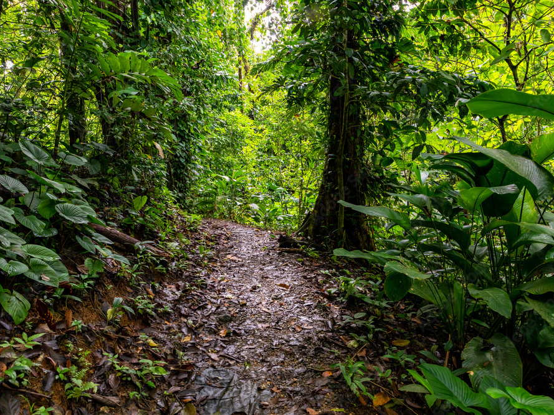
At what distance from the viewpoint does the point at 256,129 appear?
35.8ft

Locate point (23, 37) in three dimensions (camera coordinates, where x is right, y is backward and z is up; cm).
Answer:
(-236, -273, 159)

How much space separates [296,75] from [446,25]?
1.94 meters

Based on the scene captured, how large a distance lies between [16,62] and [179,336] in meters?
2.85

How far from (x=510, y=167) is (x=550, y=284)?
25.0 inches

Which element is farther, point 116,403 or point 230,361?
point 230,361

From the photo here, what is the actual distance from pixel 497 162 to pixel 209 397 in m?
2.39

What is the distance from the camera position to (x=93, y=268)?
2129 millimetres

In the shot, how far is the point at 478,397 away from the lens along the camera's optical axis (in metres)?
1.29

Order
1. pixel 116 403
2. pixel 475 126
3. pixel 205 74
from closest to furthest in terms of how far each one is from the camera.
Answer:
1. pixel 116 403
2. pixel 475 126
3. pixel 205 74

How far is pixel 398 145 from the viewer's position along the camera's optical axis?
419 centimetres

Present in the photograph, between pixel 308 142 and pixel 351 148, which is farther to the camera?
pixel 308 142

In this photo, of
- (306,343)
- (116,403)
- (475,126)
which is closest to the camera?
(116,403)

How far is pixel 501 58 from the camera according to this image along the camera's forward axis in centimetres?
261

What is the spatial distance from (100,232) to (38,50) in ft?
5.60

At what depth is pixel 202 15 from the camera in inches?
247

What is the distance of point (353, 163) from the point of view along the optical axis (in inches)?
168

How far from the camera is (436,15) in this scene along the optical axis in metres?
3.69

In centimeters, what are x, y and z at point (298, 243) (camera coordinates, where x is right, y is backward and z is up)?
(33, -465, -57)

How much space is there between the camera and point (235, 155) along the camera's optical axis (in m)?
9.36

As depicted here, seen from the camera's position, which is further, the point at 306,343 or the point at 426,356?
the point at 306,343

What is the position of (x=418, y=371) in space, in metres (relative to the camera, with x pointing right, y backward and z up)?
(0.98, -2.03, -1.14)

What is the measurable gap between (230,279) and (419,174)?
8.11 feet
